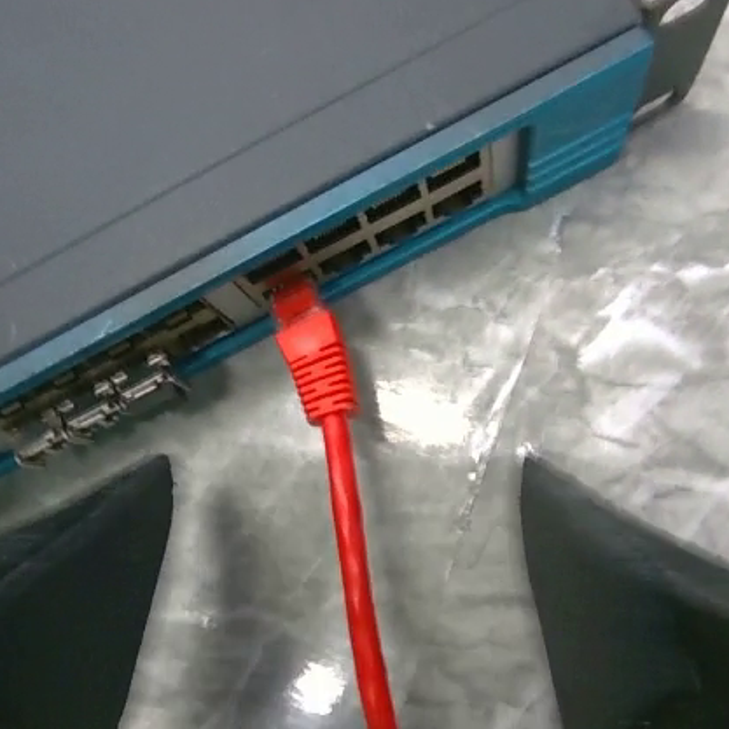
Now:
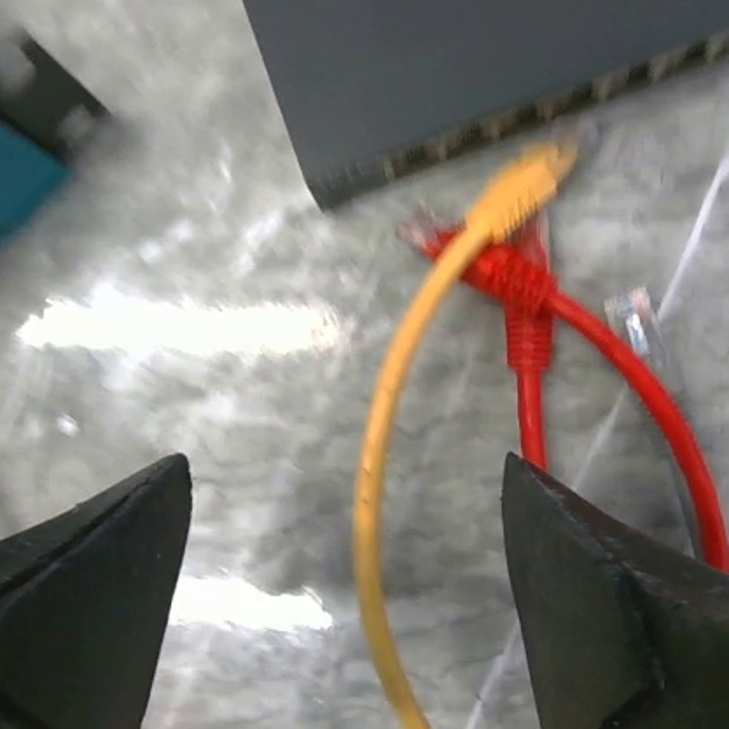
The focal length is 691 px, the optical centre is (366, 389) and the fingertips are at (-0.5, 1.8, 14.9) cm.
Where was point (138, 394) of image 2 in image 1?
[638, 445]
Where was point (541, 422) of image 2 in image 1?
out of view
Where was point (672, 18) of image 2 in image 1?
out of view
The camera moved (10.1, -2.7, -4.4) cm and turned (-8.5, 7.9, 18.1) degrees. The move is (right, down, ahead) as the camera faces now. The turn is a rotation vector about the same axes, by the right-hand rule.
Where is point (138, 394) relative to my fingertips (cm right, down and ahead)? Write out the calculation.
Match in image 1: (638, 445)
Lens distortion: small
Corrected for the turn = (638, 445) rotated by (8.5, -7.9, -18.1) degrees = (524, 274)
Disparity in x = 524 - 138 = 386 px
Pixels from centre = 524 - 366 = 158 px
Depth = (focal length * move right - pixels from centre * move ahead) / disparity = (691 * 10.1 - 158 * (-4.4)) / 386 = (6979.1 - (-695.2)) / 386 = 7674.3 / 386 = 19.9 cm
Right of the camera = (x - centre x) * depth / focal length = (138 - 366) * 19.9 / 691 = -6.6 cm
Down from the camera = (y - centre y) * depth / focal length = (394 - 389) * 19.9 / 691 = 0.1 cm
Offset = (right, down, depth) - fingertips = (-6.6, 0.1, 19.9) - (-0.5, 1.8, 14.9) = (-6.1, -1.7, 5.0) cm
If I closed now, would that point be between the fingertips? no
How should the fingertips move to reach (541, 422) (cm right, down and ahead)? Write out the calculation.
Match in image 1: out of view, so can't triangulate
Depth by eye: about 18.0 cm
Right of the camera = (x - centre x) * depth / focal length = (541 - 366) * 18.0 / 691 = 4.6 cm
Down from the camera = (y - centre y) * depth / focal length = (422 - 389) * 18.0 / 691 = 0.9 cm
Offset = (right, down, depth) - fingertips = (4.6, 0.9, 18.0) - (-0.5, 1.8, 14.9) = (5.1, -0.9, 3.1) cm
If I closed now, would that point be between the fingertips? no
